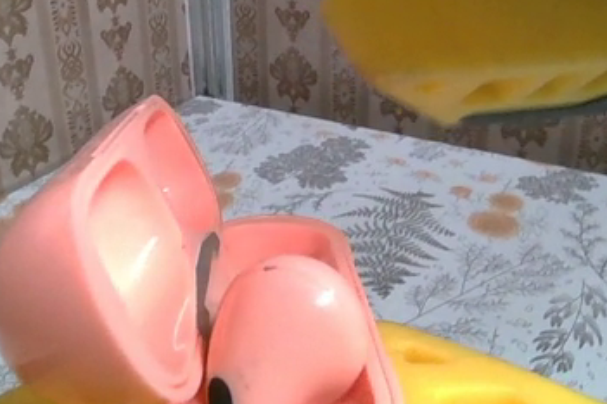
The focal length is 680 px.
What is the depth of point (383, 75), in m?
0.095
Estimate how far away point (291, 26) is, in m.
0.825
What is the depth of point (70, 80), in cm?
71.0
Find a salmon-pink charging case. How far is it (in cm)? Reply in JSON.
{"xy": [89, 285], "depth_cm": 5.1}
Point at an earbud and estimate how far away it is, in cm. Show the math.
Position in the image: (289, 334)
Edge pixels: (208, 352), (367, 352)
Apparent span = 367 - 208 = 159 px
Actual span ≈ 1.5 cm
Depth = focal length × actual span / apparent span = 680 × 1.5 / 159 = 6.4 cm
